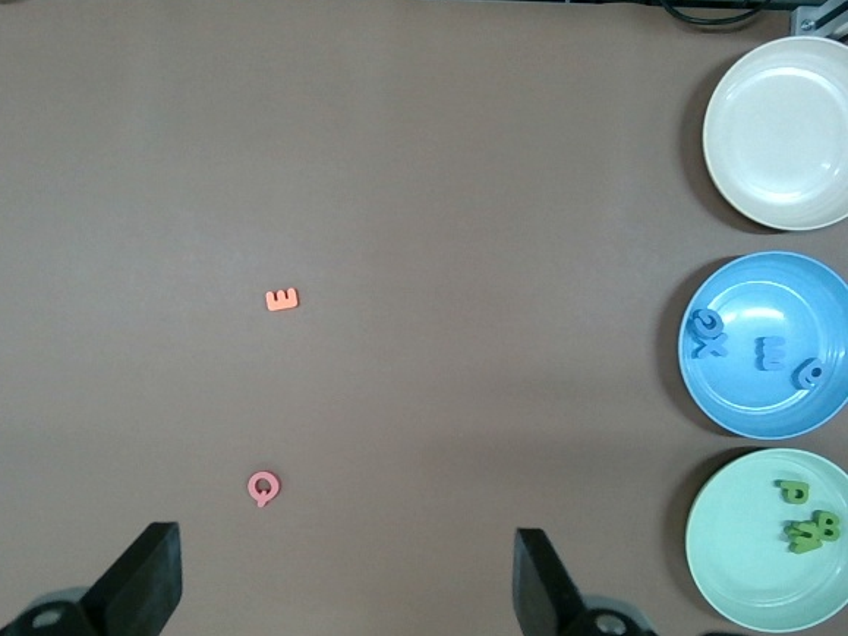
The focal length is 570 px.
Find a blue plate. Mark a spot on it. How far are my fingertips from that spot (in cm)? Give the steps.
Where the fingertips would meet: pixel (348, 555), depth ≈ 16.4 cm
Blue plate: pixel (765, 326), depth ≈ 61.0 cm
Ahead = object depth - fingertip depth = 61.0 - 16.4 = 44.6 cm
Right of the fingertips ≈ 42.4 cm
Down from the fingertips ≈ -7.8 cm
Total distance = sqrt(ahead^2 + right^2 + down^2) = sqrt(44.6^2 + 42.4^2 + (-7.8)^2) = 62.0 cm
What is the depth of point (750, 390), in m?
0.612
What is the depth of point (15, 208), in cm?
61.0
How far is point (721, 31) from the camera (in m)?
0.604
